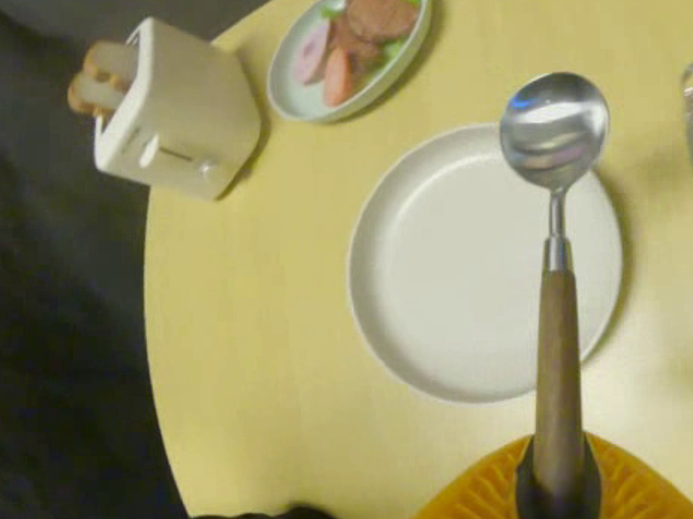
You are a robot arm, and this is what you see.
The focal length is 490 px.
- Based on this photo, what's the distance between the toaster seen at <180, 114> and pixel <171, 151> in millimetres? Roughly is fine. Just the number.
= 43
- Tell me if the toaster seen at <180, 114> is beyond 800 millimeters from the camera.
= nope
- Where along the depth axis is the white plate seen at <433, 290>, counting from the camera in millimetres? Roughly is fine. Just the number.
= 348
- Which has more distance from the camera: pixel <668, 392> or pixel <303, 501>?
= pixel <303, 501>
